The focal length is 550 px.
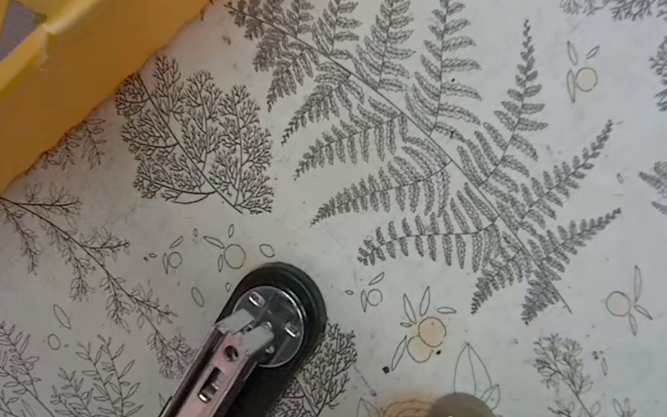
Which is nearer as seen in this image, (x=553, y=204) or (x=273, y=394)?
(x=553, y=204)

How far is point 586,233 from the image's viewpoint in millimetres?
180

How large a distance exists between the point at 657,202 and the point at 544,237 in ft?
0.13

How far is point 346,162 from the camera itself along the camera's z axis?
20.5 cm

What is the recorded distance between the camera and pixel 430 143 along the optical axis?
0.637 ft

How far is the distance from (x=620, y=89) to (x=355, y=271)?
0.367ft

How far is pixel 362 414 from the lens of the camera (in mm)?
211

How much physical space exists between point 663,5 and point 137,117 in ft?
0.65

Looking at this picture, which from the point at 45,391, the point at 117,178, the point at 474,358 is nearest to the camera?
the point at 474,358

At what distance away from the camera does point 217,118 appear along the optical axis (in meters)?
0.22

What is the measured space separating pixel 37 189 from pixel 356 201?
0.14m

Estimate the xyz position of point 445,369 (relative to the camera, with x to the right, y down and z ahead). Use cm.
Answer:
(4.3, 5.6, 20.0)

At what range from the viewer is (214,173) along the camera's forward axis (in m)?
0.22

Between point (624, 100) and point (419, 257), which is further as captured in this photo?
point (419, 257)

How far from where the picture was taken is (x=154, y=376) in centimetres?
23.8

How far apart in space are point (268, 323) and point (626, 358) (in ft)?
0.42

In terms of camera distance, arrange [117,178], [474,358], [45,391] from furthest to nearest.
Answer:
1. [45,391]
2. [117,178]
3. [474,358]

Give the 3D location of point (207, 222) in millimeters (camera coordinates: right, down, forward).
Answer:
(-48, 5, 224)

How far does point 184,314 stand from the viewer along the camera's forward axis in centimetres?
23.1

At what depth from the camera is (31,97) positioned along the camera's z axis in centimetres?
18.1

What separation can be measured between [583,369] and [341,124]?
0.12 meters

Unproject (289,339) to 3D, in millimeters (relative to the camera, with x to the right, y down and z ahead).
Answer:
(-14, 45, 207)

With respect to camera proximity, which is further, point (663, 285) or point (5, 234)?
point (5, 234)
